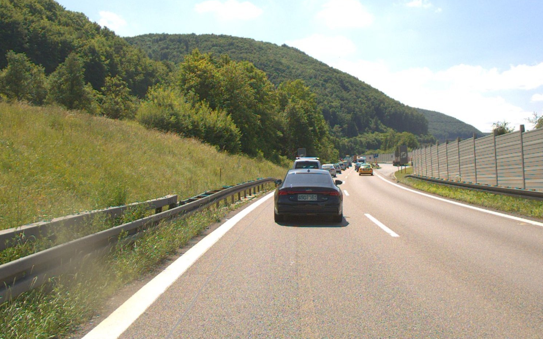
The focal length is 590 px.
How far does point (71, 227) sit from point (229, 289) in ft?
6.68

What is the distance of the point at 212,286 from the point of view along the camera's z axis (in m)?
7.62

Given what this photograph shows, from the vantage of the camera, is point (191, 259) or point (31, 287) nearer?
point (31, 287)

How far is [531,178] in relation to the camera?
24283 mm

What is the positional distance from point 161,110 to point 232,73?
19.3 metres

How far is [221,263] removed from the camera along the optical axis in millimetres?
9420

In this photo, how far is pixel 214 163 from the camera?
4418 cm

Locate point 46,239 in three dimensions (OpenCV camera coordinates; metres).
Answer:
(-2.36, 0.69, 6.31)

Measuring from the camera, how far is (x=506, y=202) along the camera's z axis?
20.4 m

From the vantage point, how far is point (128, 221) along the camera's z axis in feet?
30.6

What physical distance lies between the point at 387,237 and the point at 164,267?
560cm

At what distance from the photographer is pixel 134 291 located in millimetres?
7301

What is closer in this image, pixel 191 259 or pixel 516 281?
pixel 516 281

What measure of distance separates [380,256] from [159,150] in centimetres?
2683

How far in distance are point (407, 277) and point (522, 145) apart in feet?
63.4

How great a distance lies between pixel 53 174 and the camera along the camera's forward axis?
58.9ft

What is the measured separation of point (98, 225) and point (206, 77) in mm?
70204

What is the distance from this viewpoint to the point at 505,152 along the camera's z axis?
27.5 m

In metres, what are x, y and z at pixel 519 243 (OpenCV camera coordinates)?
(5.04, 1.43, 11.83)

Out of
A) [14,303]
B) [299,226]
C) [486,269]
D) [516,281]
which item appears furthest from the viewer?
[299,226]

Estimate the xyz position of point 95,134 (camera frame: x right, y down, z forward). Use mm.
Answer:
(-8240, -1579, 28045)

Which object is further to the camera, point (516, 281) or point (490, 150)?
point (490, 150)

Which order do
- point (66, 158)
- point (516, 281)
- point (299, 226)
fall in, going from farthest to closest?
point (66, 158) → point (299, 226) → point (516, 281)
